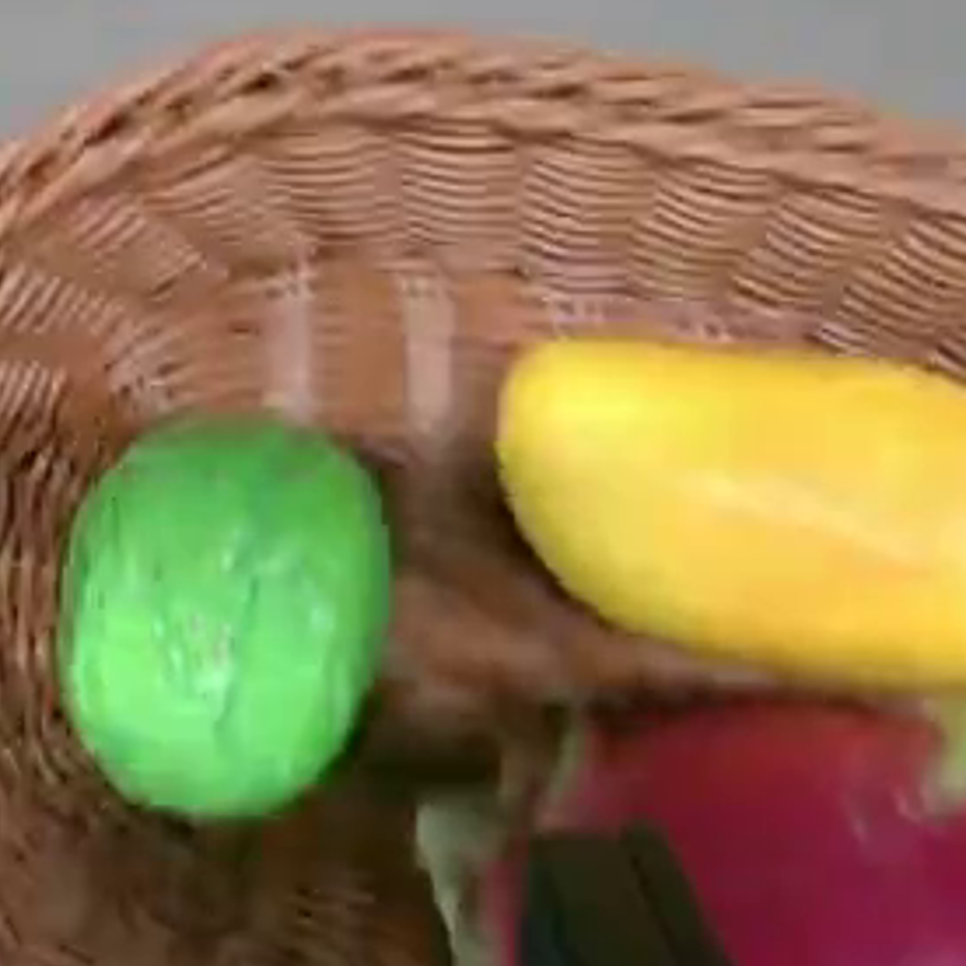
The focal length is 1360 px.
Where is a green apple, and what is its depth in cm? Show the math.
Position in the image: (225, 621)
Endpoints: (224, 421), (224, 820)
Apparent size = 820 - 421 = 399 px
True size ≈ 7.3 cm
Depth = focal length × true size / apparent size = 1360 × 7.3 / 399 = 24.9 cm
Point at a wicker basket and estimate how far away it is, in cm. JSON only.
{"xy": [390, 85], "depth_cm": 24.2}
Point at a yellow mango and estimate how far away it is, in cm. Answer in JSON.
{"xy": [799, 516], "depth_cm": 24.8}
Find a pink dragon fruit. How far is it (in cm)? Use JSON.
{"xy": [946, 925], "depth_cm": 20.7}
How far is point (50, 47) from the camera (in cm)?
31.2
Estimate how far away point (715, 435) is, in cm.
25.1
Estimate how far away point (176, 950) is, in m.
0.305
